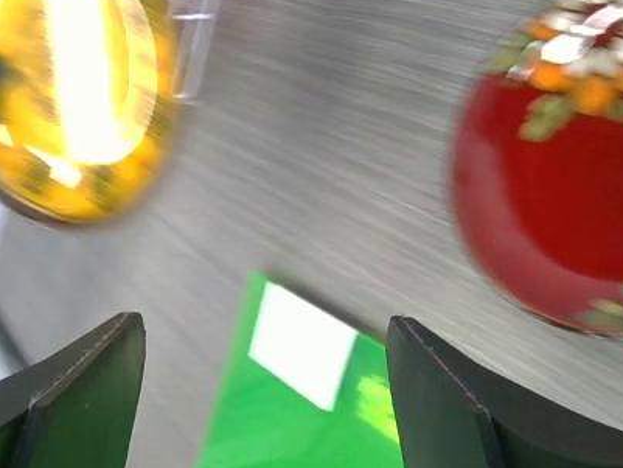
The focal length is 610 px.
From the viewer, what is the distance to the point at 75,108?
258 millimetres

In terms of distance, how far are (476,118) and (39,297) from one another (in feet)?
1.670

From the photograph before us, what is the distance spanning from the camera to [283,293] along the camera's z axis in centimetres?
37.8

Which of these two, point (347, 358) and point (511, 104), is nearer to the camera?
point (511, 104)

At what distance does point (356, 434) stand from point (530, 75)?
0.209 meters

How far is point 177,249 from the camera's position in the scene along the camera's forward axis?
1.578ft

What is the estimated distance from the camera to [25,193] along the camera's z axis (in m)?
0.276

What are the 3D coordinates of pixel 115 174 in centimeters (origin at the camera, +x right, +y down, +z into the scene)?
(-8.4, -2.5, 25.5)

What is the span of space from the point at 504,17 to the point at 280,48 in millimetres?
165

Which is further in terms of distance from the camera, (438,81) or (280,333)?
(280,333)

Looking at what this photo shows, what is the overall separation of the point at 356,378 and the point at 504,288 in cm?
10.3

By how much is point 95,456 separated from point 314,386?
262 mm

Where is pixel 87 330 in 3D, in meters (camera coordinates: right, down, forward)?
(-0.210, 0.091, 0.556)

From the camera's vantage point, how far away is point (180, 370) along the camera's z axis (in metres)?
0.457

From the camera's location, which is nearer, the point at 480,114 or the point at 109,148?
the point at 109,148

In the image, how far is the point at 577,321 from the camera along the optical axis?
10.33 inches

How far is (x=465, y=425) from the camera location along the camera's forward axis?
9.1 centimetres

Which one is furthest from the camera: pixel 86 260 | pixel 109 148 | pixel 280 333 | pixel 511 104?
pixel 86 260

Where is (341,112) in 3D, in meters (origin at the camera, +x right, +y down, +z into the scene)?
(0.018, -0.076, 0.388)

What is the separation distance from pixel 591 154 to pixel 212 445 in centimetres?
30.3

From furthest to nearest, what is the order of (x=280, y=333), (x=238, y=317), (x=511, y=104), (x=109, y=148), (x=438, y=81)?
(x=238, y=317), (x=280, y=333), (x=438, y=81), (x=511, y=104), (x=109, y=148)

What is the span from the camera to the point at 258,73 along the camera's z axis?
0.445 m

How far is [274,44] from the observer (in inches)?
17.28
